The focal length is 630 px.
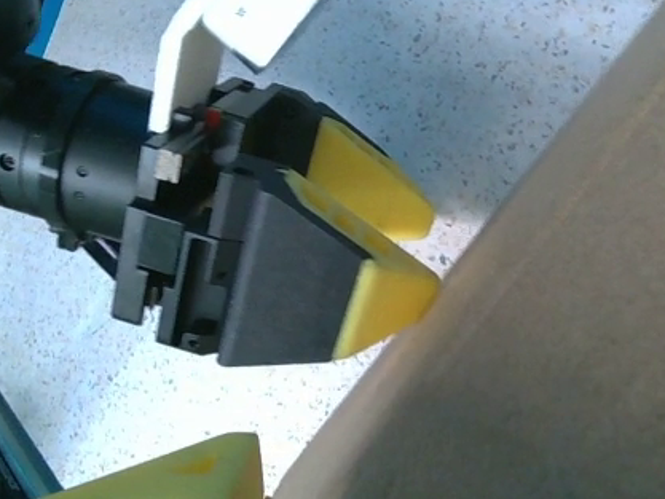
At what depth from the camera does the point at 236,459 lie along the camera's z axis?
0.081 metres

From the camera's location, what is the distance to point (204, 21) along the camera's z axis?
17.9 centimetres

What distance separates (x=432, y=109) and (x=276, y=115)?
9.0 cm

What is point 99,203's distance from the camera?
207 millimetres

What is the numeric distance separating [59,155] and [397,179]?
0.416 ft

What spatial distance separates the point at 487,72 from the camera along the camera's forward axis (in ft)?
0.933

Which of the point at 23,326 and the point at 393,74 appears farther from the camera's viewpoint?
the point at 23,326

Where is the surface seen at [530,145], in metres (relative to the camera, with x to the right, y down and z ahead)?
(0.085, -0.044, 0.264)

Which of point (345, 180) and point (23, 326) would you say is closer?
point (345, 180)

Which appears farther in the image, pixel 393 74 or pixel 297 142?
pixel 393 74

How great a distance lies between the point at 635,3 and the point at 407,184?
11.8 centimetres

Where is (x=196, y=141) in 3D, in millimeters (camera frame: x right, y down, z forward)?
(-42, -34, 195)

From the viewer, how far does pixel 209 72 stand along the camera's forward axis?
211mm

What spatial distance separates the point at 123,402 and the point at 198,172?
0.262m

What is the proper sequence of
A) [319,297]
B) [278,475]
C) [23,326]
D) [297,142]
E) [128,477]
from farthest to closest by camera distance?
[23,326], [278,475], [297,142], [319,297], [128,477]

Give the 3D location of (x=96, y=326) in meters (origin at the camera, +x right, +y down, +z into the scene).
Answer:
(-0.170, 0.055, 0.456)

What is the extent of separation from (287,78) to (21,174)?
0.200m

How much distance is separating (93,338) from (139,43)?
0.235 meters

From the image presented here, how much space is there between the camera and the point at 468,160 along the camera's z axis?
0.283 m

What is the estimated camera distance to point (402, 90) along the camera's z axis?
31.5 centimetres

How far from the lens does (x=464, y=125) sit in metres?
0.287

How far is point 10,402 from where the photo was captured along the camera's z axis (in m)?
0.519

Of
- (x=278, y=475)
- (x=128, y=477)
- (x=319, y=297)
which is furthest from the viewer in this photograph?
(x=278, y=475)
